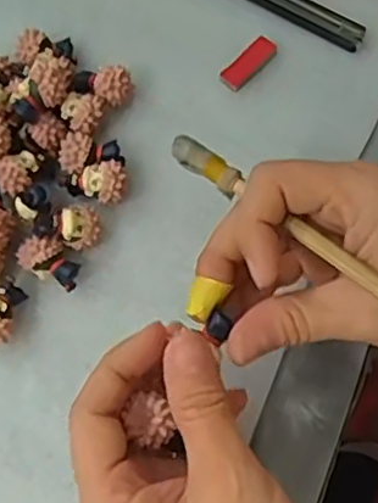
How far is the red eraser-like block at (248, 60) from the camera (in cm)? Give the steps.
Edges: (225, 86), (273, 42)
Physical span ≈ 3.4 cm
Apparent span = √((273 − 225)² + (86 − 42)²) = 65 px
Focal length ≈ 700 px
Distance from the camera = focal length × physical span / apparent span = 700 × 3.4 / 65 = 36.6 cm
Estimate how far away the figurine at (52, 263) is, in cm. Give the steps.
Edges: (20, 245), (78, 275)
Physical span ≈ 3.0 cm
Apparent span = √((78 − 20)² + (275 − 245)²) = 65 px
Distance from the camera = focal length × physical span / apparent span = 700 × 3.0 / 65 = 32.3 cm
